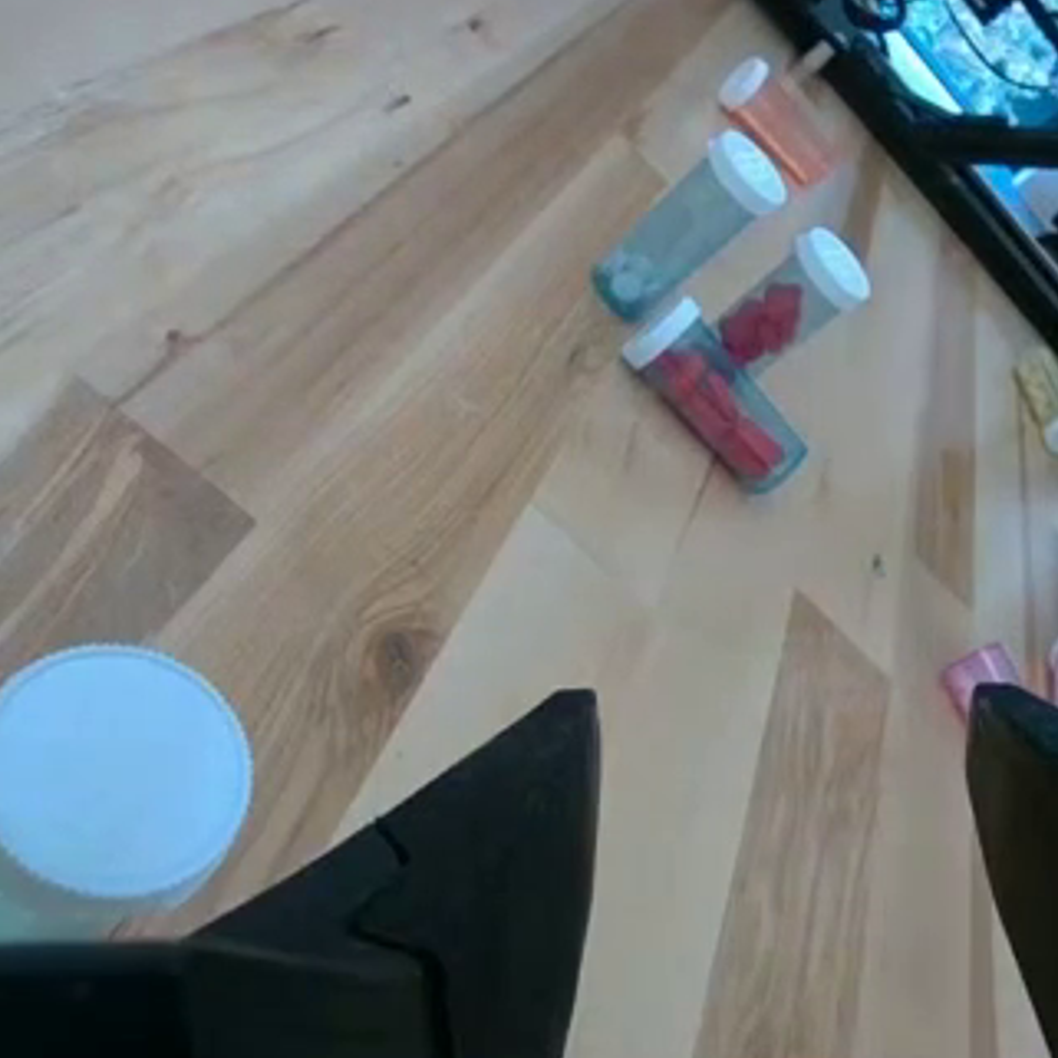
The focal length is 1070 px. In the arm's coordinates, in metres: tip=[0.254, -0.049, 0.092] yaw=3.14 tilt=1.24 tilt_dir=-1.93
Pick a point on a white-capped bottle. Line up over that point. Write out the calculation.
White-capped bottle: pixel (67, 802)
Spot straight below the gripper: (275, 998)
Offset right in the picture ~ -0.051 m
Offset up in the picture ~ -0.011 m (measured in the arm's xy plane; from this camera angle, the point appears above the landing spot)
Picture right, in the arm's axes = (cos(yaw), sin(yaw)) = (cos(3.14), sin(3.14)) = (-1.000, 0.002)
Picture up, in the arm's axes = (-sin(yaw), cos(yaw)) = (-0.002, -1.000)
Move = offset right * picture right + offset up * picture up = -0.051 * (-1.000, 0.002) + (-0.011) * (-0.002, -1.000) = (0.051, 0.011) m
Goal = tip + move = (0.254, -0.049) + (0.051, 0.011) = (0.305, -0.038) m
Distance to move = sqrt(0.051**2 + 0.011**2) = 0.052 m
Already lined up (within 0.02 m)? 0.052 >= 0.02, so no
